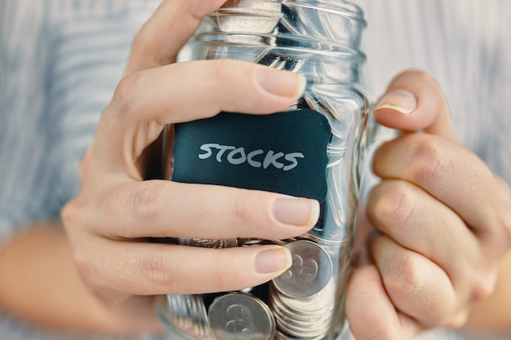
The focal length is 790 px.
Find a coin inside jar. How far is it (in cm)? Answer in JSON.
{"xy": [305, 270], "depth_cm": 28.7}
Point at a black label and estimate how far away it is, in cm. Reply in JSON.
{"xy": [255, 152], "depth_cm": 27.1}
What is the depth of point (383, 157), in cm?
33.3
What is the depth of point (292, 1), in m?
0.281
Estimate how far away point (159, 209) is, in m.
0.286
